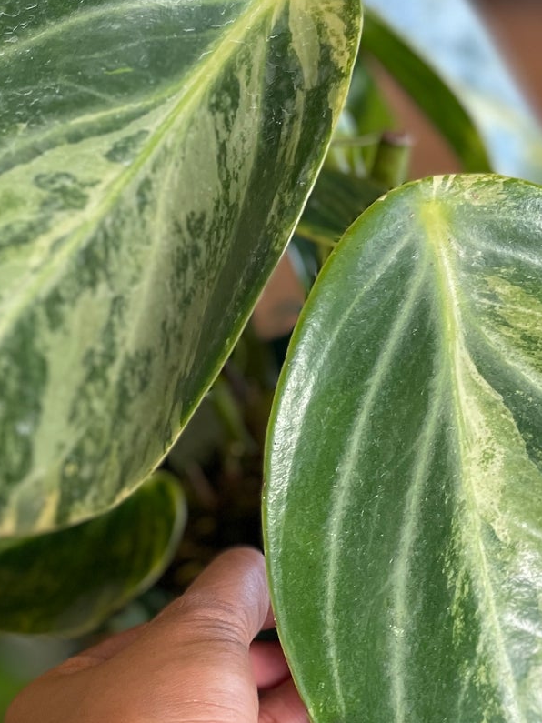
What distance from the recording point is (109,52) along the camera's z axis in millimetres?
328

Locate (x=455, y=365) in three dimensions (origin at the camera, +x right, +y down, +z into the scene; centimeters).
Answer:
(5, 0, 33)

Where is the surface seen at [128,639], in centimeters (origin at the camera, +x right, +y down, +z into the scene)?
(-4, 8, 39)

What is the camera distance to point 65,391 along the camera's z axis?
301 millimetres

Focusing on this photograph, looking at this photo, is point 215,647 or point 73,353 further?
point 215,647

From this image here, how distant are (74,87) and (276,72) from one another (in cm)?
5

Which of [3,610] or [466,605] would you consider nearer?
[466,605]

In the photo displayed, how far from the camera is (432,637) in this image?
0.32 meters

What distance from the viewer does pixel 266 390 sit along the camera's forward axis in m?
0.47

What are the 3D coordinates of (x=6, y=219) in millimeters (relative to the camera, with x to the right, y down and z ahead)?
(-63, -34, 307)

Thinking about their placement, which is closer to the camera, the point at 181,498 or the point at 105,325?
the point at 105,325

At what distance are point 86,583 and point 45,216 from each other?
17 centimetres

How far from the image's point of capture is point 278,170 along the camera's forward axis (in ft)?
1.03

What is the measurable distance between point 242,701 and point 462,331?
0.39 ft

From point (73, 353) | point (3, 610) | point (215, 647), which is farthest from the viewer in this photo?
point (3, 610)

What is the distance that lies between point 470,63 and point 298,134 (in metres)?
0.22

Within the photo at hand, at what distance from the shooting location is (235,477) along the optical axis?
48 centimetres

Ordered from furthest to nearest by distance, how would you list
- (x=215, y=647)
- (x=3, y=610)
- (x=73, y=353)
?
(x=3, y=610)
(x=215, y=647)
(x=73, y=353)

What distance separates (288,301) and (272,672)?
22cm

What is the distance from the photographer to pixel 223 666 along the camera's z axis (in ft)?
1.18

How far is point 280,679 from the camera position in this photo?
41 centimetres

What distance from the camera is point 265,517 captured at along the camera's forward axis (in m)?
0.30

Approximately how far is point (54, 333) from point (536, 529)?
13 cm
